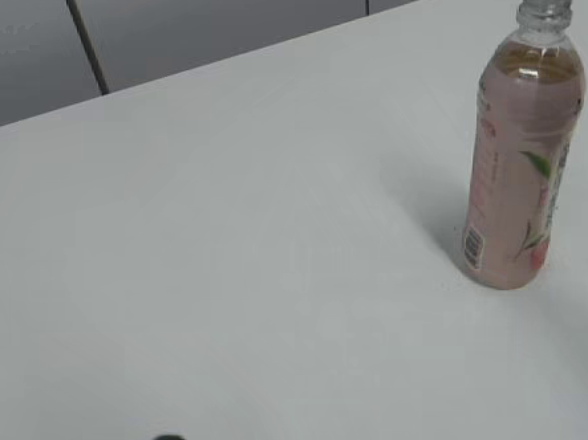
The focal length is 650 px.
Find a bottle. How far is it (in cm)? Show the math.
Location: (534, 80)
Edges: (476, 134), (569, 144)
Apparent span = sqrt((569 - 476)^2 + (144 - 134)^2) = 94 px
True span: about 5.3 cm
Depth = focal length * true span / apparent span = 650 * 5.3 / 94 = 36.6 cm
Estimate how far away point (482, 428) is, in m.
0.390
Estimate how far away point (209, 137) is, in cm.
59.3
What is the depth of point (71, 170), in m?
0.563
